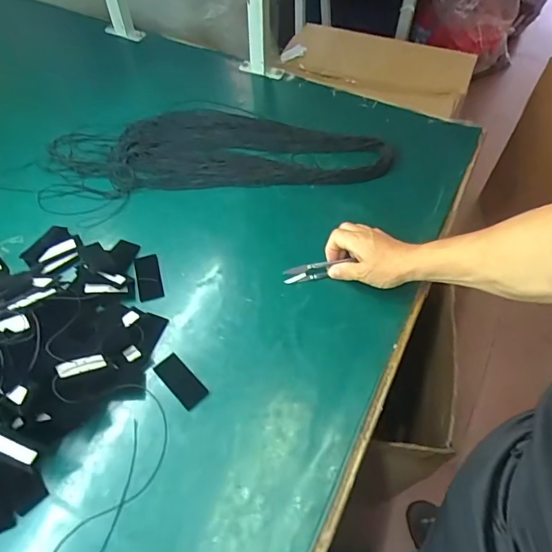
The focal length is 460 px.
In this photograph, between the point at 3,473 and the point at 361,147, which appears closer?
the point at 3,473

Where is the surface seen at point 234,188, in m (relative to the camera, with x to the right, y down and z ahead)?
(-0.067, -0.142, 0.740)

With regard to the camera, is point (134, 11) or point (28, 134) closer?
point (28, 134)

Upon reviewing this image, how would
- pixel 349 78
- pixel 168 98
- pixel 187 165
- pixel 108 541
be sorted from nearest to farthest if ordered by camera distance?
pixel 108 541, pixel 187 165, pixel 168 98, pixel 349 78

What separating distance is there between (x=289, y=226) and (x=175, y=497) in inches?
15.83

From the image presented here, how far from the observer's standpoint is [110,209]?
0.72m

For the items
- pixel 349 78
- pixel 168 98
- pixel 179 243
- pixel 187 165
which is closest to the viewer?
pixel 179 243

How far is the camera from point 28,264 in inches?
25.53

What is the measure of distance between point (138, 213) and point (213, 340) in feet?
0.84

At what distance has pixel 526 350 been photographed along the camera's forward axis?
134.7 centimetres

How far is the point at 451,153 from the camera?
791mm

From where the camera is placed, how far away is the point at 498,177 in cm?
148.6

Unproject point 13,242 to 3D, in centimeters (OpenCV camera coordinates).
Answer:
(-39.0, -5.0, 67.9)

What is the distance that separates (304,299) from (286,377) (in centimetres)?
11.5

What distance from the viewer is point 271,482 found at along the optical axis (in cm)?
50.7

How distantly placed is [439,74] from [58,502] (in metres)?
1.53

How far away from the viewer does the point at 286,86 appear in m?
0.87

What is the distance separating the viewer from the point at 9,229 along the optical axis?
2.283 feet

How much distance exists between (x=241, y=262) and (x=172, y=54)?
0.52m

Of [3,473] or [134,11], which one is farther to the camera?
[134,11]

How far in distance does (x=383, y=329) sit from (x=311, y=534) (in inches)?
10.40

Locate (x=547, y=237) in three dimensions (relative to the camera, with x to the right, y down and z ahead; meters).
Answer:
(0.257, -0.036, 0.432)

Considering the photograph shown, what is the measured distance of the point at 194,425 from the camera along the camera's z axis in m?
0.54
